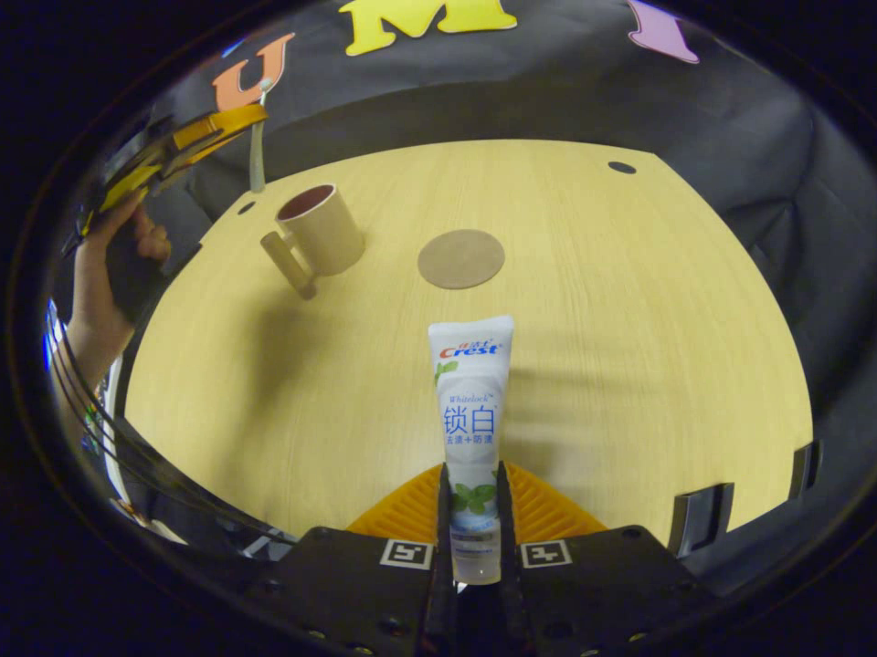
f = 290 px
Q1. will need to grip the coaster, how wide is it
A rough figure will do. Reply in plain English.
A1. Edge to edge, the coaster spans 9 cm.

Q2. Distance from the desk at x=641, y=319 to the toothpaste at x=470, y=392? A rough figure will do. Reply in plain English.
A2. The distance of the toothpaste from the desk is about 19 cm.

Q3. Please determine how far apart the coaster at x=460, y=258 and the cup at x=320, y=228 are. A rough figure will do. Reply in plain English.
A3. The vector from the coaster to the cup has a length of 15 cm.

